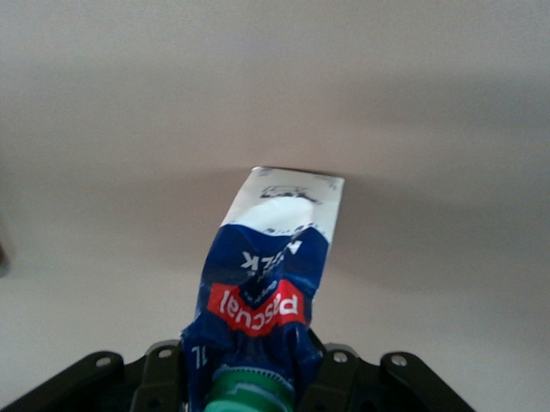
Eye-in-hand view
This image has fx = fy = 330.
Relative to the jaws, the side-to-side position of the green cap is 0.2 cm to the left.
